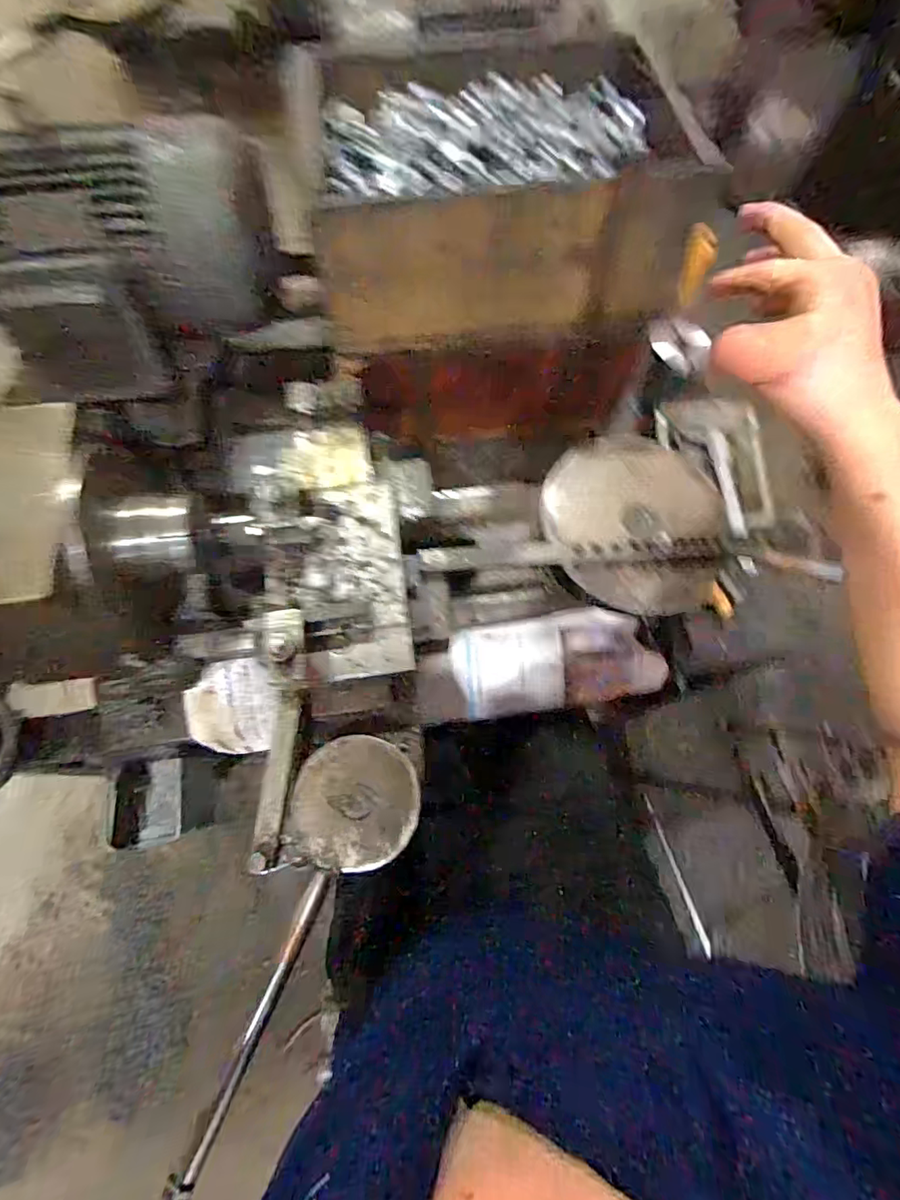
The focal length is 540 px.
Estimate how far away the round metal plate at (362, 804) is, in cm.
42.5
